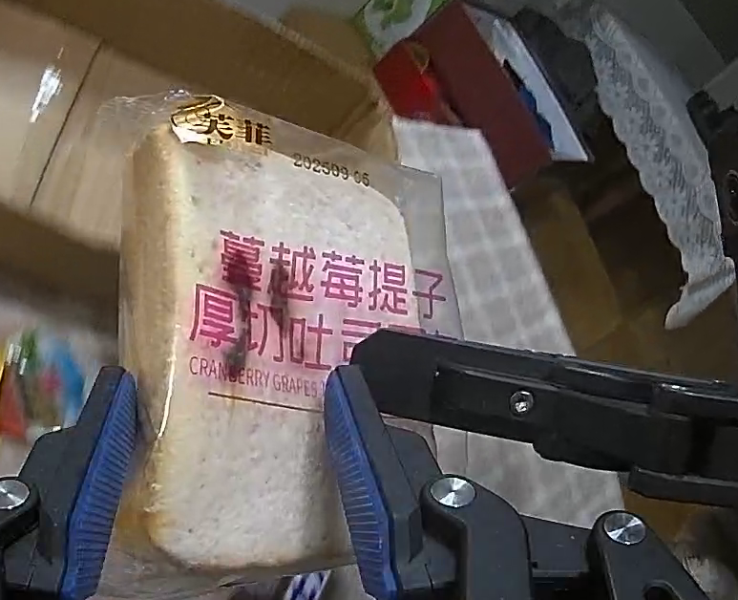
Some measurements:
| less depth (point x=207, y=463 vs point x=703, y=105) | point x=207, y=463 |
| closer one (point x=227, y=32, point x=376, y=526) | point x=376, y=526 |
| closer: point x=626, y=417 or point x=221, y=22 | point x=626, y=417 |
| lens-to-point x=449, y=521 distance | 8.1 centimetres |
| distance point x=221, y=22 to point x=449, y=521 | 30.0 centimetres |
